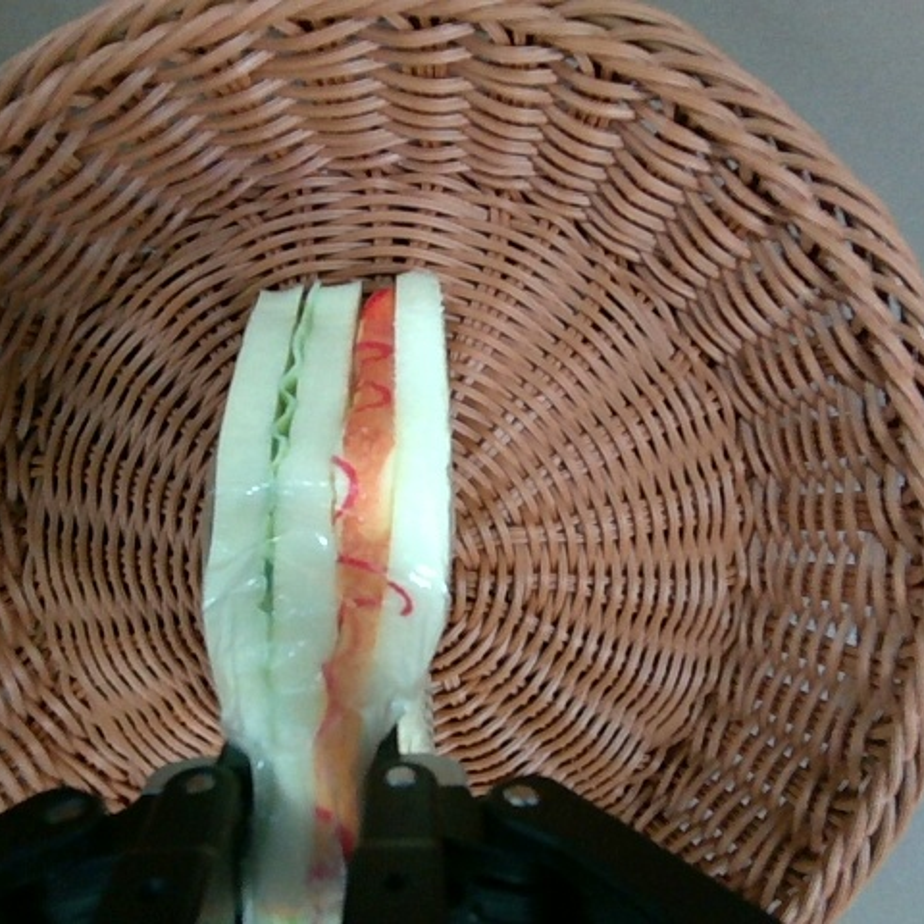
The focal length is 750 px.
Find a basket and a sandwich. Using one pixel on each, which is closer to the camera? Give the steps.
Basket: at (709, 385), depth ≈ 21.3 cm
Sandwich: at (328, 559), depth ≈ 13.6 cm
Comparison: 13.6 < 21.3
Closer to the camera: sandwich
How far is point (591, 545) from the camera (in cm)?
21.5
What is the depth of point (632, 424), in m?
0.211
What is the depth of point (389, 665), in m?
0.133
